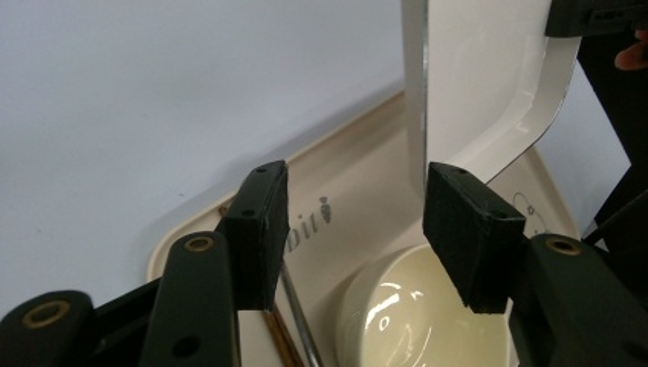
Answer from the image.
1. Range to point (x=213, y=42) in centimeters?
23.7 cm
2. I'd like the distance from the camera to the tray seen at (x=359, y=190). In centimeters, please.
26.7 cm
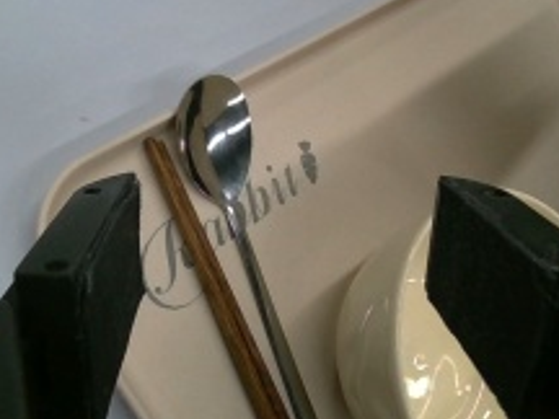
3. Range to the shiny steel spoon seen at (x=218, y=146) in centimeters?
22.4 cm
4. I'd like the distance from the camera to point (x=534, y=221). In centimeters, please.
9.0 cm
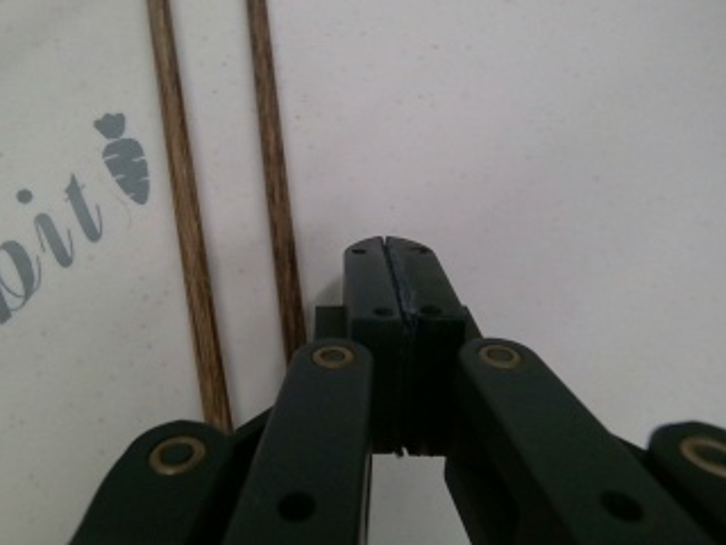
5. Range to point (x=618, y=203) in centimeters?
14.3 cm
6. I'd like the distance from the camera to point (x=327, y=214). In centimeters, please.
11.7 cm
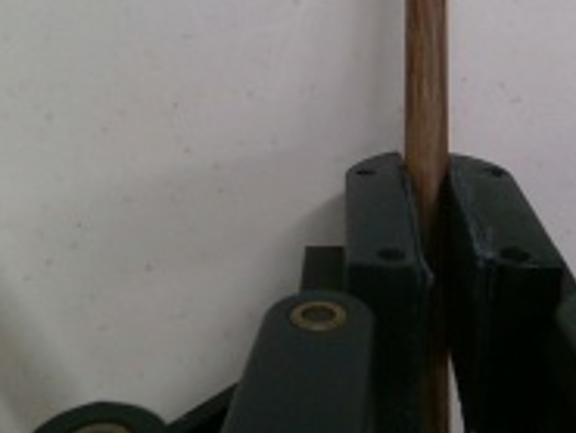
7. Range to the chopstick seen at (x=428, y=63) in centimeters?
10.4 cm
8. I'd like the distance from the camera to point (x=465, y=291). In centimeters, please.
8.0 cm
